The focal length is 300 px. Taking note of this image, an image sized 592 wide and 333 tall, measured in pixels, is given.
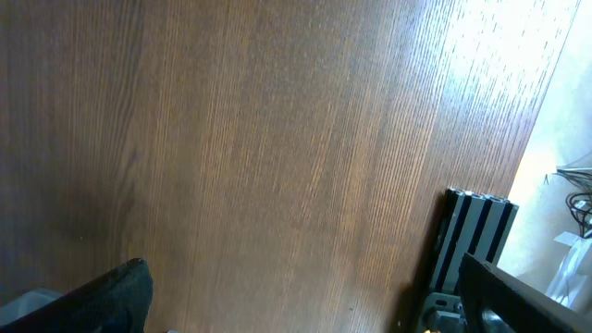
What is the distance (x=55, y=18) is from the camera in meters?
0.284

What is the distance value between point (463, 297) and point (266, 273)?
271 millimetres

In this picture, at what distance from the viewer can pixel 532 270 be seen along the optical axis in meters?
0.319

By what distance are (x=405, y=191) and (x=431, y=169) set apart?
3.4cm

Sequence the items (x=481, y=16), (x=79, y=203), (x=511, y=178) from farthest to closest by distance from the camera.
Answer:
1. (x=79, y=203)
2. (x=511, y=178)
3. (x=481, y=16)

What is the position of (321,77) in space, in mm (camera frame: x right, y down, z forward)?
(27, -84, 285)

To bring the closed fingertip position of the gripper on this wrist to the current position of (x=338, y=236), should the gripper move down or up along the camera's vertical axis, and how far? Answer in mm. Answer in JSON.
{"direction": "down", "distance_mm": 41}

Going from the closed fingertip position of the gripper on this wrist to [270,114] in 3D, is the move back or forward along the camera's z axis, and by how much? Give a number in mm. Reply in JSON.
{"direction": "forward", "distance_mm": 200}

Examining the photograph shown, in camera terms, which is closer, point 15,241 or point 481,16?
point 481,16

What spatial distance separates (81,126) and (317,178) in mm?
249

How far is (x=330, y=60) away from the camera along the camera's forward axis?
281mm

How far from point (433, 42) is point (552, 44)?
0.106 meters

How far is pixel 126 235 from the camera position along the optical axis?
0.333 metres

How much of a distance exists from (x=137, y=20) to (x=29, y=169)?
0.201 m

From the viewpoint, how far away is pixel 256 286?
34.0 centimetres

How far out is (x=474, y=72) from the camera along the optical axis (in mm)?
277

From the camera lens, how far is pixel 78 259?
0.343 metres

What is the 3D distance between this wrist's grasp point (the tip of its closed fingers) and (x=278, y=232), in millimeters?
232

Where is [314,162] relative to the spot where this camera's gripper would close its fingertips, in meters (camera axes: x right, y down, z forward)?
(0.021, -0.038, 0.209)

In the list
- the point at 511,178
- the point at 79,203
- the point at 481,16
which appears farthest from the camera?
the point at 79,203

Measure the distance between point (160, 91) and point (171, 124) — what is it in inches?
1.33

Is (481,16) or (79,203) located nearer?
(481,16)

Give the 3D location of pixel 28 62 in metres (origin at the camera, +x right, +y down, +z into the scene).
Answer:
(-0.262, -0.102, 0.294)

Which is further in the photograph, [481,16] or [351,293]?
[351,293]

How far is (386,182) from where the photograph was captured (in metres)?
0.305

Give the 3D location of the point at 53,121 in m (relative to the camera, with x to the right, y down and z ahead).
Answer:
(-0.248, -0.045, 0.306)

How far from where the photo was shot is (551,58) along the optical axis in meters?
0.272
